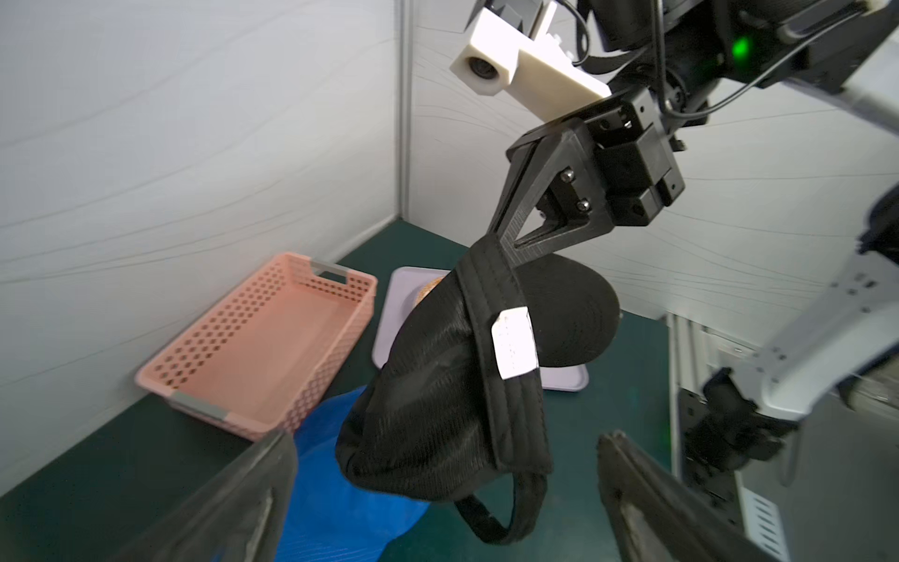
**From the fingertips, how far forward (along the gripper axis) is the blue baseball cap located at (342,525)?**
~12.7cm

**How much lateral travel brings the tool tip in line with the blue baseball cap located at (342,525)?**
Left 11.1cm

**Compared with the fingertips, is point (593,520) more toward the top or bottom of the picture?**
Bottom

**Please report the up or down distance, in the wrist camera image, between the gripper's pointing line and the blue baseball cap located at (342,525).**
Down 29.9cm

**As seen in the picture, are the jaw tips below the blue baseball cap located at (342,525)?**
No

